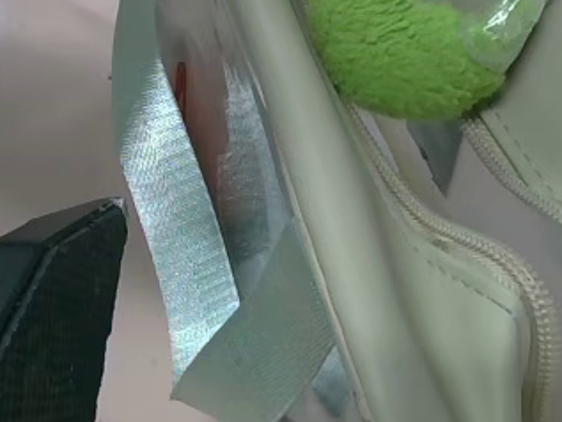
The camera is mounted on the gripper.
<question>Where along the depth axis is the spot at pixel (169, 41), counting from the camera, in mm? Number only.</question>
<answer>218</answer>
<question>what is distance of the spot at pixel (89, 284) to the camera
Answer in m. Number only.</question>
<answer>0.087</answer>
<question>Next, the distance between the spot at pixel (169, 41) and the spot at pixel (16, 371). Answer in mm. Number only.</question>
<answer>166</answer>
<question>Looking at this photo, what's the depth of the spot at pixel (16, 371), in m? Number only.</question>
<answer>0.067</answer>
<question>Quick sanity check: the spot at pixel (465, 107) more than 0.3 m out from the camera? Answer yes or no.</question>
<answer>No.</answer>
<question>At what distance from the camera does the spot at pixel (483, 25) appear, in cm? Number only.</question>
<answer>14.1</answer>
